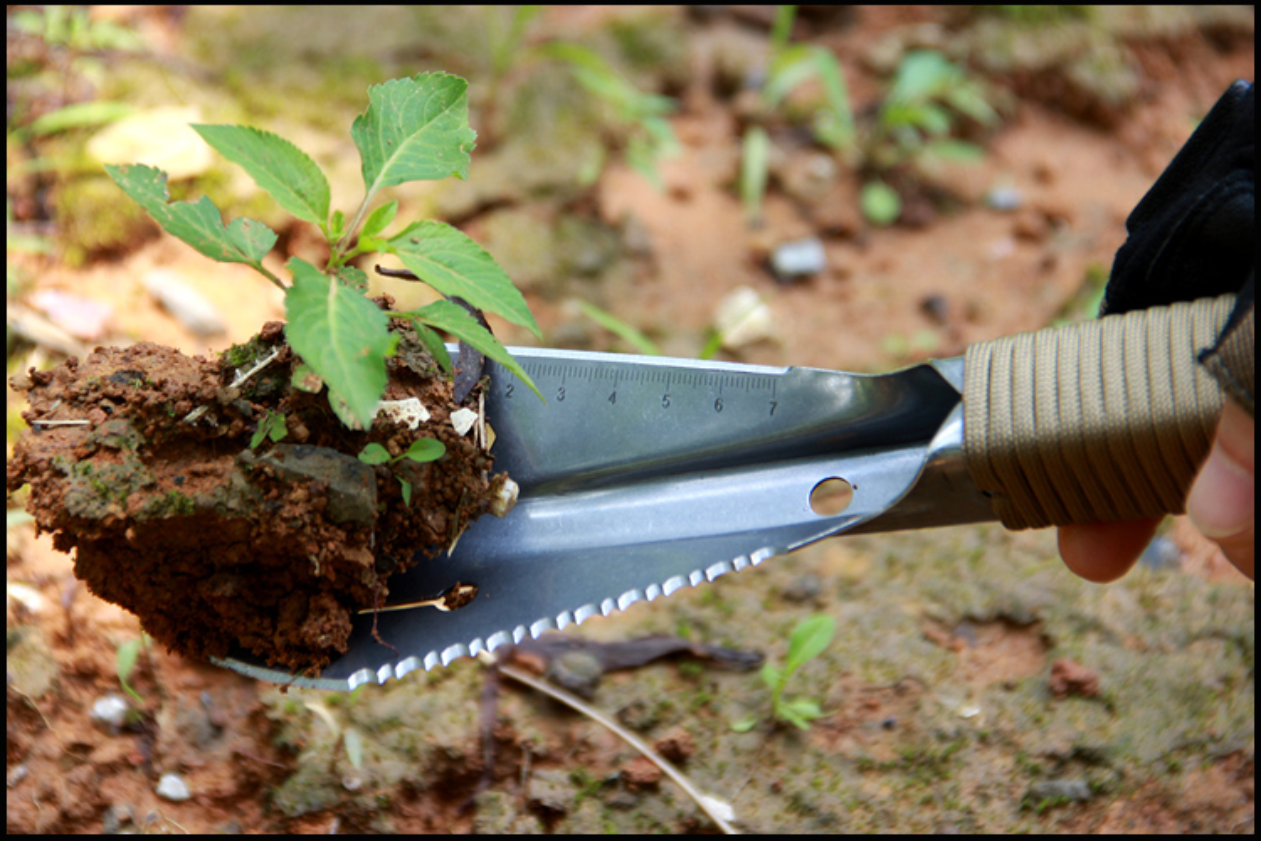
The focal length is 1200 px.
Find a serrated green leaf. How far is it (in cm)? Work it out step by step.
Pixel: (194, 217)
Endpoints: (106, 169), (263, 256)
Size in pixels = sqrt((263 - 106)^2 + (256 - 169)^2) = 179 px
Real size ≈ 3.2 cm
Distance = focal length * real size / size in pixels = 1200 * 3.2 / 179 = 21.5 cm
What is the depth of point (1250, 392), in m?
0.206
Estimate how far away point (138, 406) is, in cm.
22.8
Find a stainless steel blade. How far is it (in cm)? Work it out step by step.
Pixel: (653, 490)
Endpoints: (229, 665), (955, 382)
Size in pixels = sqrt((955 - 229)^2 + (665 - 382)^2) = 779 px
Real size ≈ 16.4 cm
Distance = focal length * real size / size in pixels = 1200 * 16.4 / 779 = 25.3 cm
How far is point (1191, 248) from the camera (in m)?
0.244
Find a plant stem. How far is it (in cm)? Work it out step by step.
Pixel: (622, 732)
Endpoints: (485, 655), (737, 833)
Size in pixels = sqrt((737 - 485)^2 + (833 - 655)^2) = 309 px
Real size ≈ 7.0 cm
Distance = focal length * real size / size in pixels = 1200 * 7.0 / 309 = 27.2 cm
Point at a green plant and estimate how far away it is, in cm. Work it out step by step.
Pixel: (338, 288)
Endpoints: (106, 167), (537, 332)
Size in pixels = sqrt((537 - 106)^2 + (332 - 167)^2) = 462 px
Real size ≈ 8.3 cm
Distance = focal length * real size / size in pixels = 1200 * 8.3 / 462 = 21.6 cm
